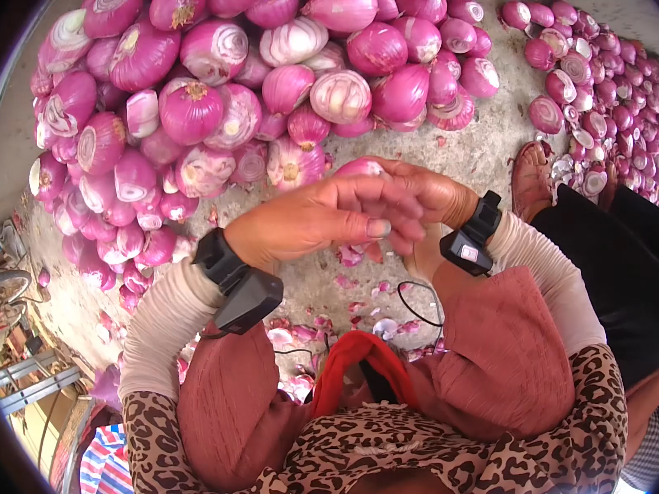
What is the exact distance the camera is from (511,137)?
15.87 inches

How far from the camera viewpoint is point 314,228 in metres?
0.18

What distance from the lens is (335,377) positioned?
32.5 cm

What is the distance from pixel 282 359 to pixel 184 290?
55.6 centimetres

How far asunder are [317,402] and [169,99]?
0.41m

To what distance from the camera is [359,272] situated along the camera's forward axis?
0.55 meters

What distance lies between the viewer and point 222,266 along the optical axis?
20.6 cm

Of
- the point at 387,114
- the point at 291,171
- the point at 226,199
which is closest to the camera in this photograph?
the point at 387,114

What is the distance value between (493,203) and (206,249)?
0.31m

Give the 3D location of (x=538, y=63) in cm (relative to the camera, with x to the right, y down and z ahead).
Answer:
(43.8, -39.8, 28.8)

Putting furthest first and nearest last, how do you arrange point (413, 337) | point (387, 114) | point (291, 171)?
1. point (413, 337)
2. point (291, 171)
3. point (387, 114)

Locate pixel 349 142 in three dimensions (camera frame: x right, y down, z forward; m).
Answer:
(0.033, -0.188, 0.429)

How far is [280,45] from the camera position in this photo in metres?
0.23

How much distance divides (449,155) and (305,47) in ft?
1.11

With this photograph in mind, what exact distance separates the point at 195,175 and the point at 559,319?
483mm

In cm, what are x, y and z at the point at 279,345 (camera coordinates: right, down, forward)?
(-13.5, 26.3, 63.3)

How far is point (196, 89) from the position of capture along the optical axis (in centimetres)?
19.7

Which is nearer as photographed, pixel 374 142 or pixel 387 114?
pixel 387 114

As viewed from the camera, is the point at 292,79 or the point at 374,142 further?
the point at 374,142

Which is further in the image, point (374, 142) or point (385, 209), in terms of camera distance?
point (374, 142)

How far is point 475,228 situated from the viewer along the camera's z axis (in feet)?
0.85

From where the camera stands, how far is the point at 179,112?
0.20m

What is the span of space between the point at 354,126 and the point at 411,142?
149 millimetres
